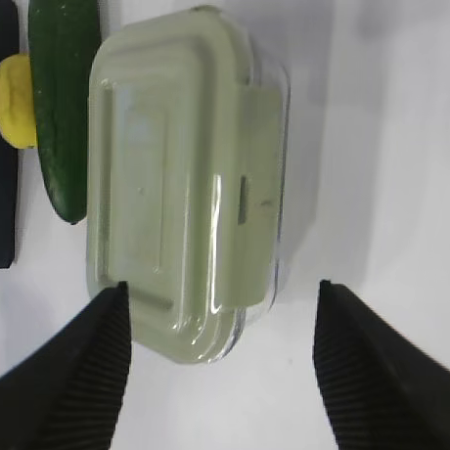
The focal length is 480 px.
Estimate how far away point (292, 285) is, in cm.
23.8
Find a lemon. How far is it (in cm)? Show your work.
Location: (12, 93)
Opposite edges: (9, 56), (17, 147)
Apparent span = √((17 − 9)² + (147 − 56)²) = 91 px
Actual span ≈ 6.5 cm
Distance = focal length × actual span / apparent span = 480 × 6.5 / 91 = 34.3 cm
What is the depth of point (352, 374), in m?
0.093
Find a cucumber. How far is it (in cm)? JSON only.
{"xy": [64, 26], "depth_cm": 30.9}
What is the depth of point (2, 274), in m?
0.478
